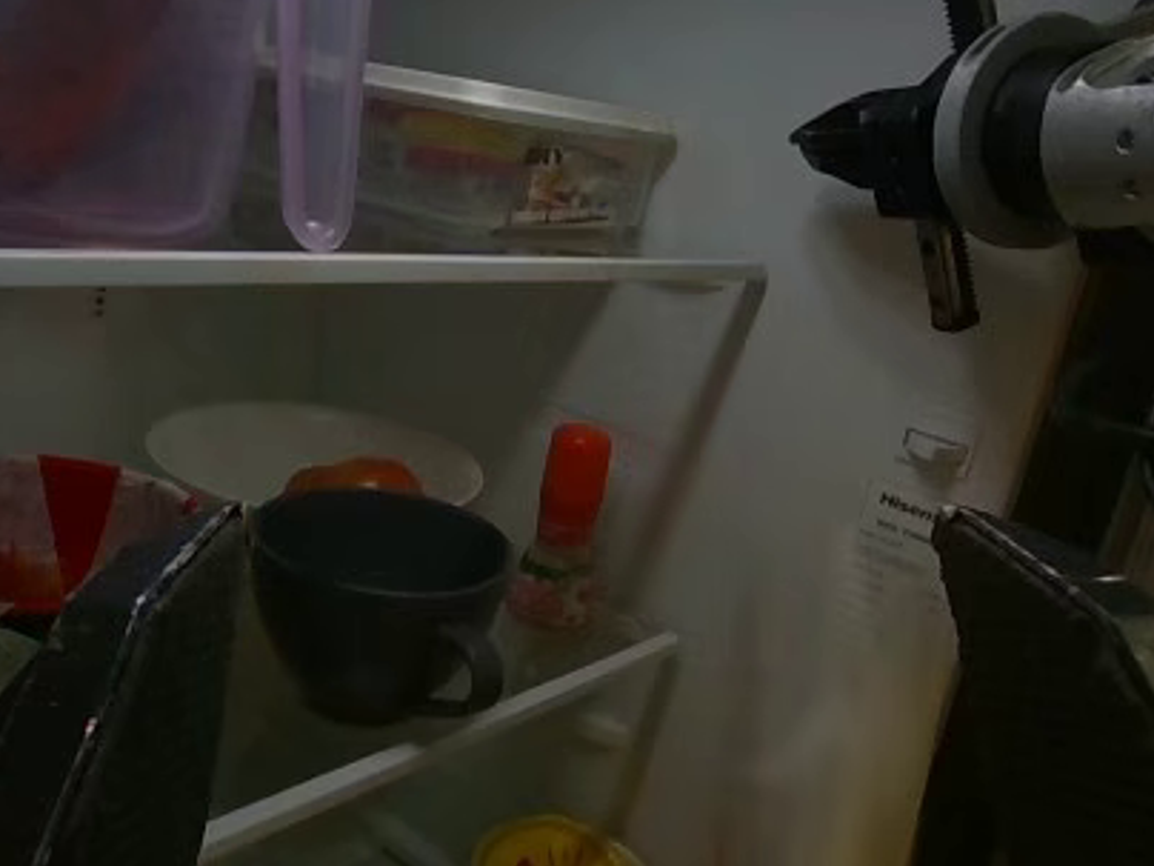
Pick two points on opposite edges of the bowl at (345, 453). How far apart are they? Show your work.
Real size ≈ 15.1 cm
Edge pixels: (149, 451), (469, 455)
Apparent size = √((469 - 149)² + (455 - 451)²) = 320 px
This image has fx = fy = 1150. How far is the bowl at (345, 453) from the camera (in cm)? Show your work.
Distance from the camera = focal length · real size / apparent size = 1150 · 15.1 / 320 = 54.3 cm
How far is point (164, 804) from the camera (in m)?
0.081
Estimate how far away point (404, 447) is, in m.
0.567
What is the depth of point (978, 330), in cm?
43.2
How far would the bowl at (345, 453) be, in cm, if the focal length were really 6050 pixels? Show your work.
Distance from the camera = focal length · real size / apparent size = 6050 · 15.1 / 320 = 285.5 cm
